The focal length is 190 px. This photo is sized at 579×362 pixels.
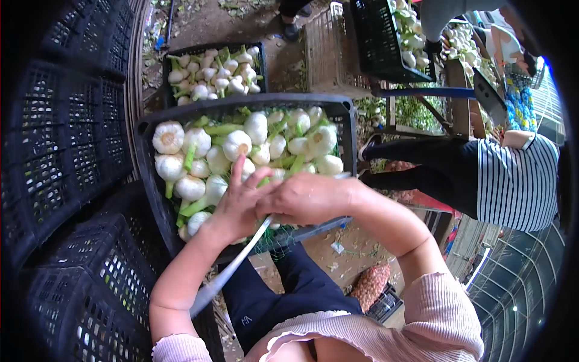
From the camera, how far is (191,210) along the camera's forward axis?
0.32m

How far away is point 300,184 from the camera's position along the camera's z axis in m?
0.22

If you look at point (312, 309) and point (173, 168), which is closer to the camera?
point (173, 168)

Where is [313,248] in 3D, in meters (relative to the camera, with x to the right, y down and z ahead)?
(0.208, 0.480, 1.402)

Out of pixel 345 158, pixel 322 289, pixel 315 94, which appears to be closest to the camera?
pixel 315 94

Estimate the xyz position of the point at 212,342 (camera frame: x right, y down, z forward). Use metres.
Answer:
(-0.378, 0.791, 0.645)

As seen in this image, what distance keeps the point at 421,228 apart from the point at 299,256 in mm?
491

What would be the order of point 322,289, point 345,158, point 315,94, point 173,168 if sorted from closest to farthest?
point 173,168 → point 315,94 → point 345,158 → point 322,289

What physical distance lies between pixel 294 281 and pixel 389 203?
43.3 cm

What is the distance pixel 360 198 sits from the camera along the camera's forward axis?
217 millimetres

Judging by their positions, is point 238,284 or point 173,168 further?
point 238,284

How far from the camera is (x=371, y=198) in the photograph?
0.22m

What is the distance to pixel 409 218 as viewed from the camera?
23.2cm

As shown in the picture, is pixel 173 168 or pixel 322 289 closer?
pixel 173 168

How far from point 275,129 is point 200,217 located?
21.5 cm

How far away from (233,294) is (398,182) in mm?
1440

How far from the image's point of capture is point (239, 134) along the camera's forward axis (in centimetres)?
28.0

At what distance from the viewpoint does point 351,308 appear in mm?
398

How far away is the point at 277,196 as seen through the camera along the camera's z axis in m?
0.22

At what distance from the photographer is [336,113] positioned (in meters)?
0.42

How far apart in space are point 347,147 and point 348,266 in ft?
5.47

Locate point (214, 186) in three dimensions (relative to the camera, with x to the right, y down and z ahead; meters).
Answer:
(-0.132, -0.002, 0.323)

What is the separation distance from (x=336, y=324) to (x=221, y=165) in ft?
1.14
